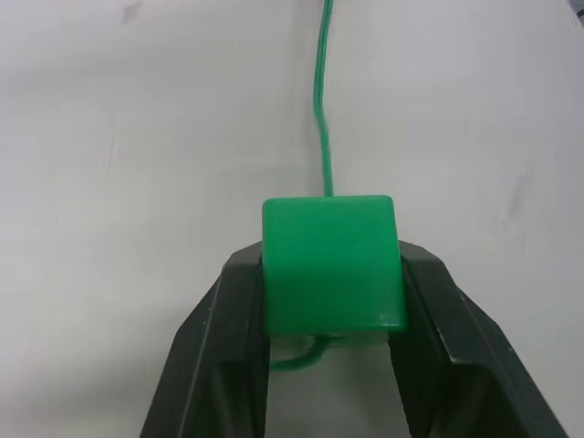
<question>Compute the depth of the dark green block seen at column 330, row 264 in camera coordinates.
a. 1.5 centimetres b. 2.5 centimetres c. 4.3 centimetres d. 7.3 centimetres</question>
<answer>d</answer>
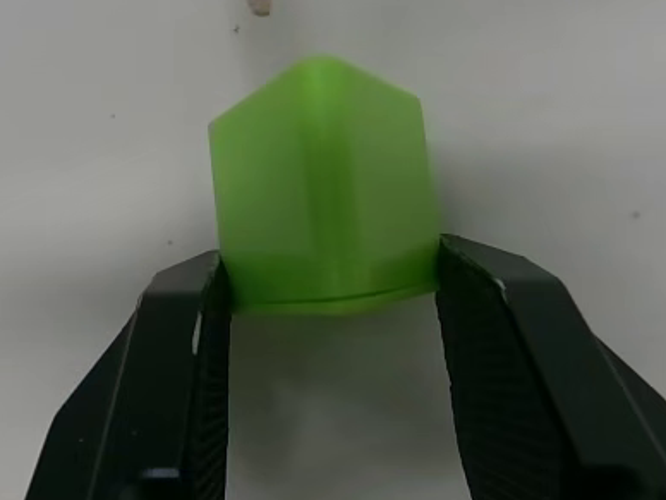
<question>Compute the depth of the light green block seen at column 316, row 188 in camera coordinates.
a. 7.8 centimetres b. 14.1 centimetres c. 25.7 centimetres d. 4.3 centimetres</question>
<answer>a</answer>
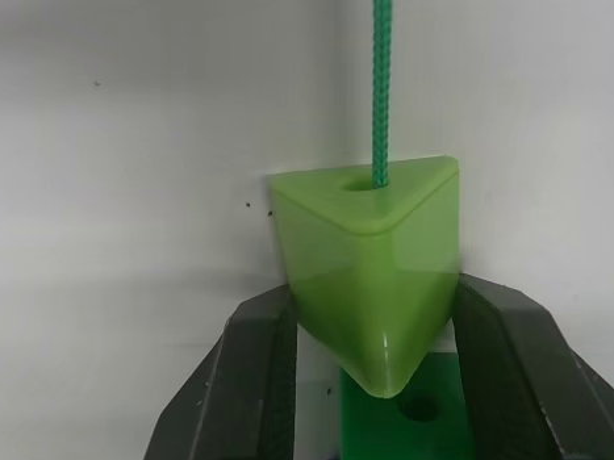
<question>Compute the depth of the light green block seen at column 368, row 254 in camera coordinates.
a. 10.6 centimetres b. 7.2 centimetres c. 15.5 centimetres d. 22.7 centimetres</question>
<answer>b</answer>
